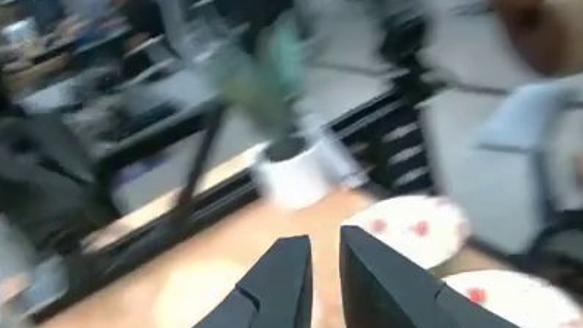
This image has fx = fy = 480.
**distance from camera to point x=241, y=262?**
0.588 m

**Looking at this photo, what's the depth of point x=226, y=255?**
0.614 m

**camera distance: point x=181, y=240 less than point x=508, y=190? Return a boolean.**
true

